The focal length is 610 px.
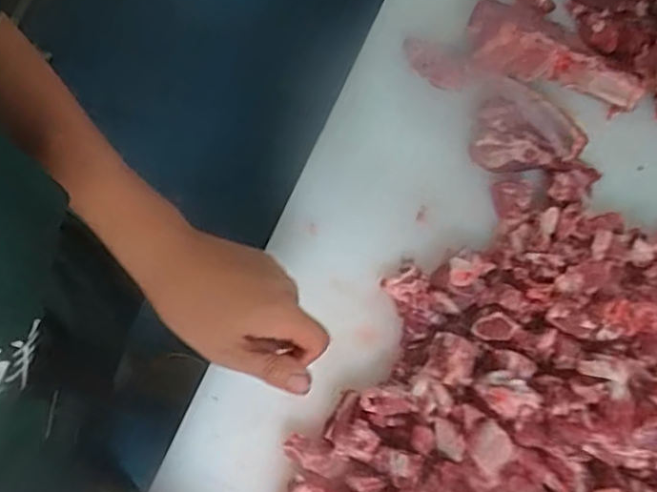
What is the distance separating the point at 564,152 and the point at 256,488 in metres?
0.40

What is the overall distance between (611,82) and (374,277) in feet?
0.97

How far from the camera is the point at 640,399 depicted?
505 mm

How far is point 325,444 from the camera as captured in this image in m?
0.51

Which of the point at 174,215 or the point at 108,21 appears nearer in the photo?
the point at 174,215

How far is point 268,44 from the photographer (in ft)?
6.11

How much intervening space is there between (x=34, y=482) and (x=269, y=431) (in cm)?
17.7

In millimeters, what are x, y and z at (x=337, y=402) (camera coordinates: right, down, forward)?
(7, 131, 519)

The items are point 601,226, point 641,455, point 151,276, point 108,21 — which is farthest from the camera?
point 108,21

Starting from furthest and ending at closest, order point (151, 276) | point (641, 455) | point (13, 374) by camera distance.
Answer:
point (641, 455)
point (151, 276)
point (13, 374)

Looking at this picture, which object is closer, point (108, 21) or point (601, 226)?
point (601, 226)

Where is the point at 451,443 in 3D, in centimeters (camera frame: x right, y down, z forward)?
(9.6, 15.5, 48.7)

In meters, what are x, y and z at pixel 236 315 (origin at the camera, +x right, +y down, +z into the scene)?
(-0.062, 0.046, 0.406)

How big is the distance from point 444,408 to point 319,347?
127 millimetres

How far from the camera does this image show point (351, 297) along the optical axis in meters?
0.55

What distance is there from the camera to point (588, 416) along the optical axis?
478 mm

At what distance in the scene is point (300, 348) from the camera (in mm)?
431

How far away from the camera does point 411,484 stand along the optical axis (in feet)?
1.54

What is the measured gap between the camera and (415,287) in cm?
53.6

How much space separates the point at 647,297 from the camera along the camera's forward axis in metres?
0.53

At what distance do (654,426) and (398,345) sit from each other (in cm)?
20.4

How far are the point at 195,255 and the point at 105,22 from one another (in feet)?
4.57

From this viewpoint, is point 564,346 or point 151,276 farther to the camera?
point 564,346
